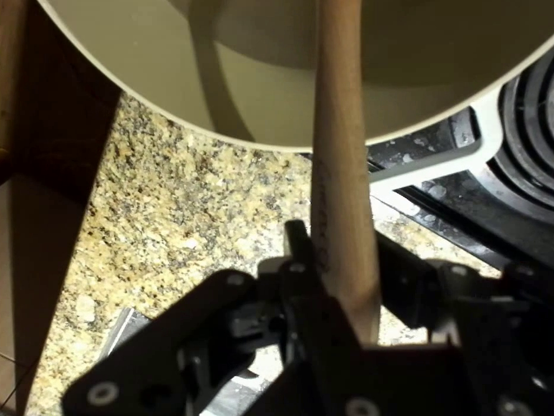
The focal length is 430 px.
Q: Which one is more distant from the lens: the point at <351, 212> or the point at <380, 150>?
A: The point at <380, 150>
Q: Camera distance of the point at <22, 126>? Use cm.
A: 152 centimeters
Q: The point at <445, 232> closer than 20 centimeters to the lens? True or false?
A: False
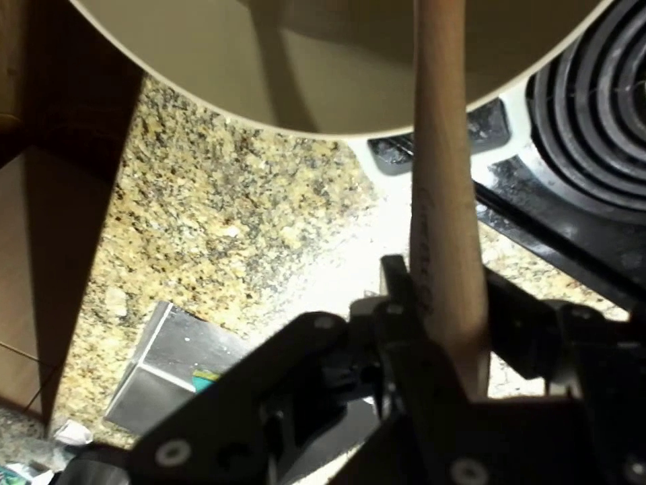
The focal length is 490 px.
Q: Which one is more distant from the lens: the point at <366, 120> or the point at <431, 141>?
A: The point at <366, 120>
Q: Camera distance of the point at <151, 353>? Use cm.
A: 109 centimeters
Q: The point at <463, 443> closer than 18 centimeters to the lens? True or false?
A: True
